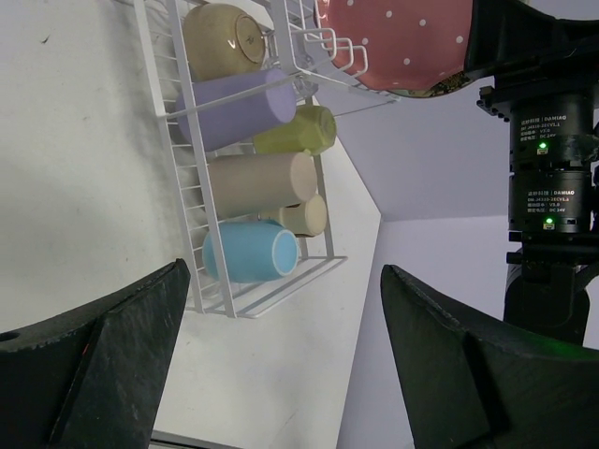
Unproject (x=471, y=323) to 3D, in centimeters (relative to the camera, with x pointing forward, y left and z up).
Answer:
(8.5, -4.1, -2.3)

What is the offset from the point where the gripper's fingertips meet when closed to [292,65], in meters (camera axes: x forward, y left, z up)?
(0.145, -0.001, 0.147)

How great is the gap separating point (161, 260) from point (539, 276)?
41.0 centimetres

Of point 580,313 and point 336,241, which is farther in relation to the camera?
point 336,241

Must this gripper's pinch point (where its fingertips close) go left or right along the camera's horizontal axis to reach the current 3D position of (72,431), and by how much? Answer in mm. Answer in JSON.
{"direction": "left", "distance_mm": 41}

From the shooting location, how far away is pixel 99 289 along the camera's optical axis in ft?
1.320

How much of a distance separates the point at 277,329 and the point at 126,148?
15.96 inches

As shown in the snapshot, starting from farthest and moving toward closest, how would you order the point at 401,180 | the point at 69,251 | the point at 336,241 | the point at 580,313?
the point at 401,180 > the point at 336,241 > the point at 69,251 > the point at 580,313

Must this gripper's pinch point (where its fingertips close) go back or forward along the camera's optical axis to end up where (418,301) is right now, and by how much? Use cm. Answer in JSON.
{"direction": "back", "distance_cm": 4.6}

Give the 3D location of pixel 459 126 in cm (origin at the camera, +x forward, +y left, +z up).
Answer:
(80.4, -35.5, 22.1)

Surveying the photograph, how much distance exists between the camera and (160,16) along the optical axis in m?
0.474

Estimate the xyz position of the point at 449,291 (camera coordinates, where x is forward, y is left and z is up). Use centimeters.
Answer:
(97.6, -40.5, -17.2)

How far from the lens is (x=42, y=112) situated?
1.187 feet

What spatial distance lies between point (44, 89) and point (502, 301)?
985 mm

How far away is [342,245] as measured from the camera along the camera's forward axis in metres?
0.915

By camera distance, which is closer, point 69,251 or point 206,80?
point 69,251

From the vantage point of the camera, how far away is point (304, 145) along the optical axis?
0.531 meters

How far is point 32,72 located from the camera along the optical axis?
356 millimetres

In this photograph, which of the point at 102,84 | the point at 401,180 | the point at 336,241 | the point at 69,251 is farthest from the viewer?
the point at 401,180

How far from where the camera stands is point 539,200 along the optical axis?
0.278 m

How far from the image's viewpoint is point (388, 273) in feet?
0.457

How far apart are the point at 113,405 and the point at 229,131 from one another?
0.375 meters

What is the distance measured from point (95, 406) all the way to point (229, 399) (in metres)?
0.535

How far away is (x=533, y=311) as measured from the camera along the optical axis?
0.285 m

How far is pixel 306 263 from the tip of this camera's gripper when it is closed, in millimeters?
622

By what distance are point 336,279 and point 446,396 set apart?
805 mm

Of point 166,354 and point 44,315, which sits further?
point 44,315
